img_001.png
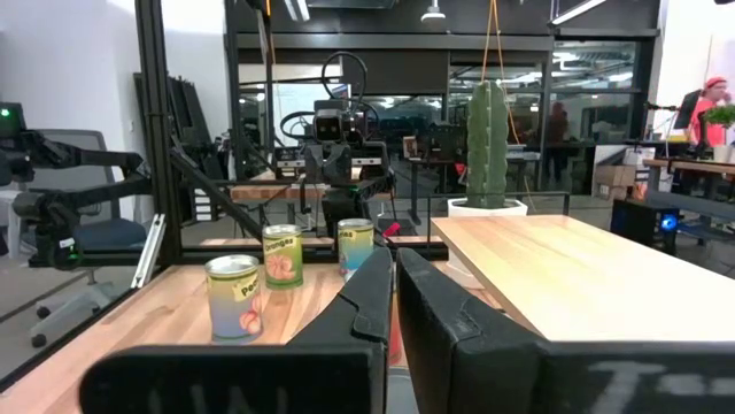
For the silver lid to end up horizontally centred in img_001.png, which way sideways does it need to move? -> right
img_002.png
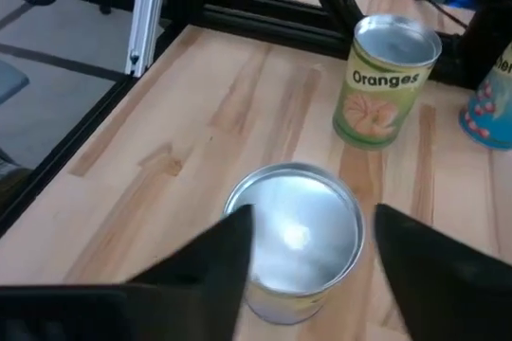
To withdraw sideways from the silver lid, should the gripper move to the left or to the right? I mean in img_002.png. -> left
